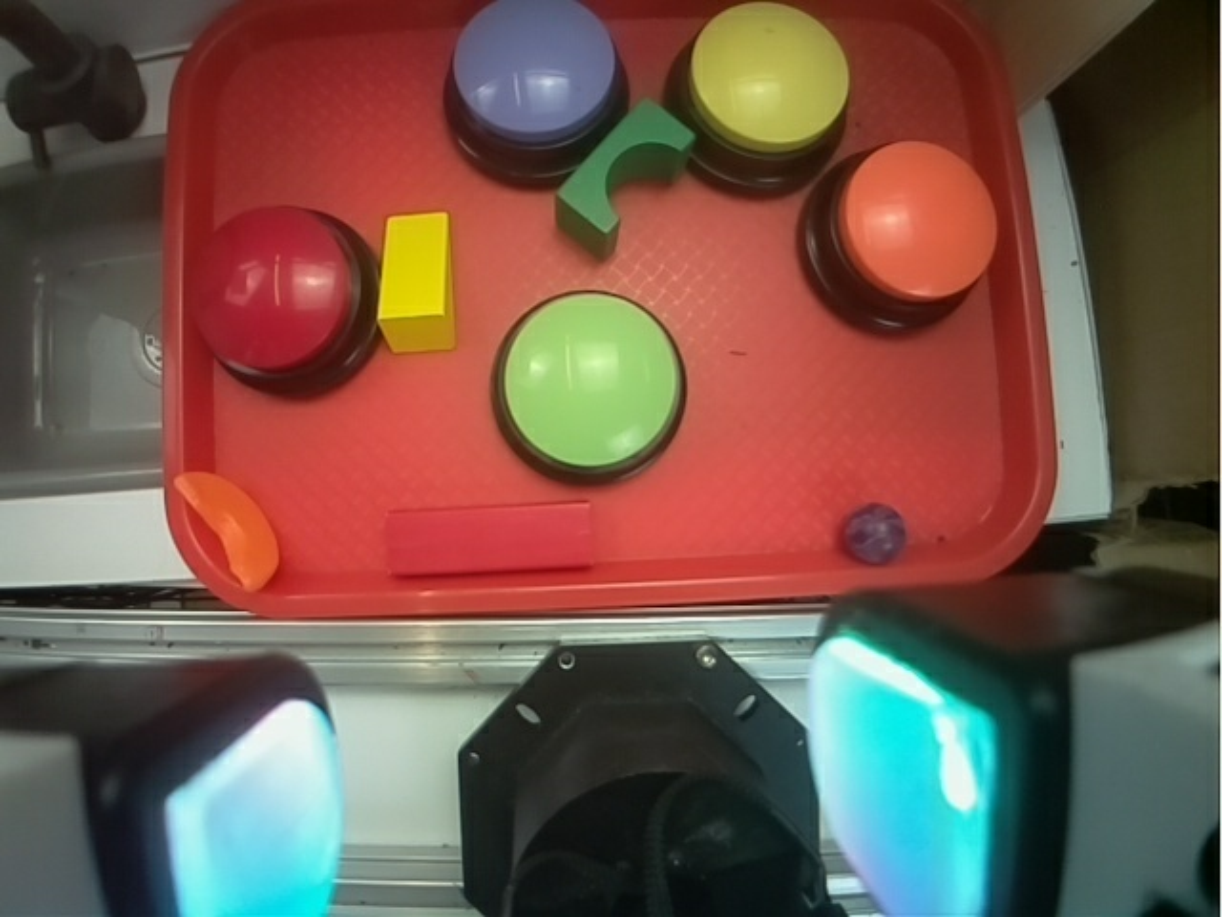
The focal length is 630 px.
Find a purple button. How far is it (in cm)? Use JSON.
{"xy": [537, 73], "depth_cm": 26.5}
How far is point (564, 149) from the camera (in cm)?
27.5
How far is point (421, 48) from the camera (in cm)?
30.2
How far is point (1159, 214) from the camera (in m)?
0.27
